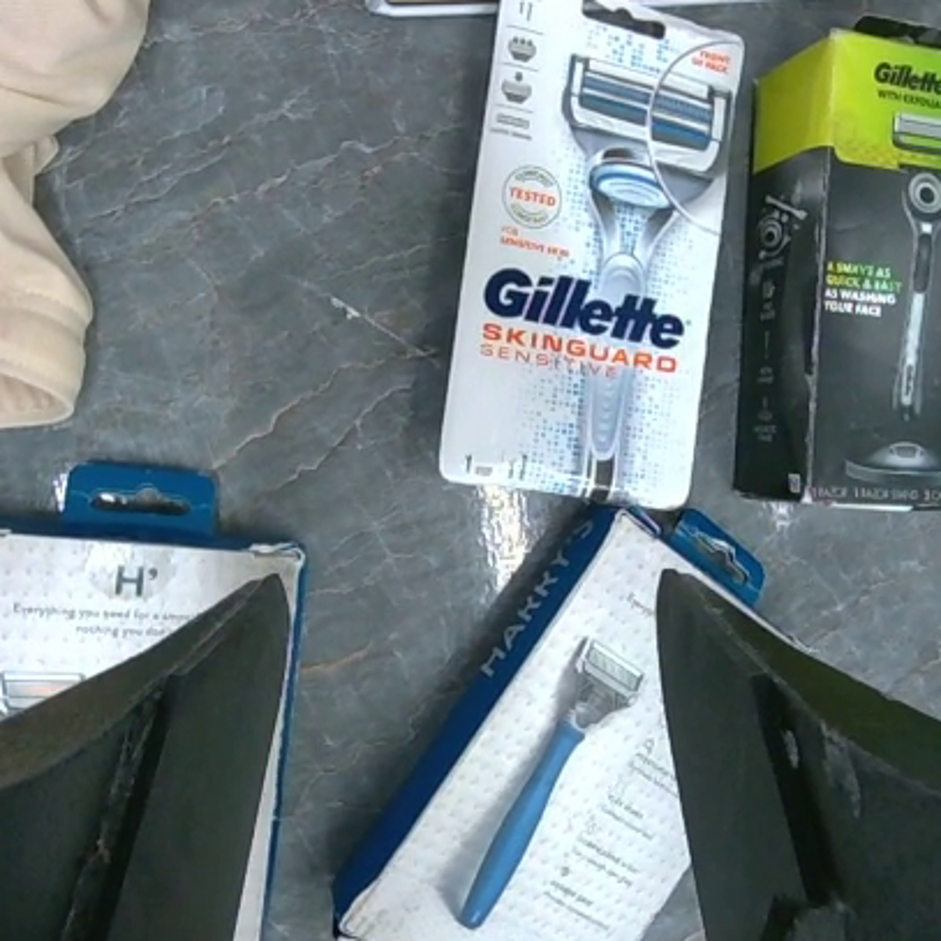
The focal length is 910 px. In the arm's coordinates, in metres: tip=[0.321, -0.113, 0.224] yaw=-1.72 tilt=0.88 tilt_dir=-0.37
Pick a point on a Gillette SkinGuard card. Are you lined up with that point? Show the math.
Gillette SkinGuard card: pixel (609, 126)
Going straight down, the gripper lands at: (337, 516)
Gap right in the image: about 0.105 m
Gap up in the image: about 0.151 m
Image right, in the arm's axes = (cos(yaw), sin(yaw)) = (cos(-1.72), sin(-1.72)) = (-0.149, -0.989)
Image up, in the arm's axes = (-sin(yaw), cos(yaw)) = (0.989, -0.149)
Move = gap right * image right + gap up * image up = 0.105 * (-0.149, -0.989) + 0.151 * (0.989, -0.149) = (0.134, -0.126) m
Goal = tip + move = (0.321, -0.113) + (0.134, -0.126) = (0.455, -0.239) m
Length of the move = sqrt(0.134^2 + (-0.126)^2) = 0.184 m
Lined up (within 0.02 m)? 0.184 >= 0.02, so no
